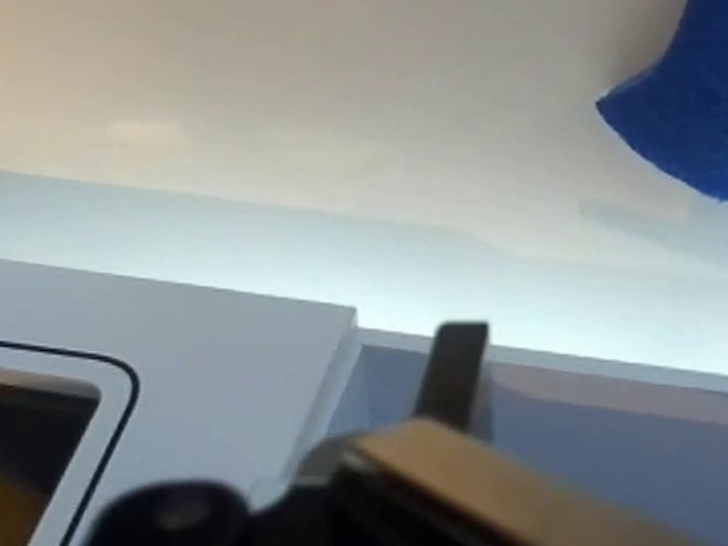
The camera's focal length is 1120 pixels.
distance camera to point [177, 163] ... 50.1 centimeters
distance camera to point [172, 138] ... 49.3 centimeters
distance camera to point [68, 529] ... 37.1 centimeters
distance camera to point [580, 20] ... 40.1 centimeters
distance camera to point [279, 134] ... 47.5 centimeters
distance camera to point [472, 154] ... 45.4 centimeters
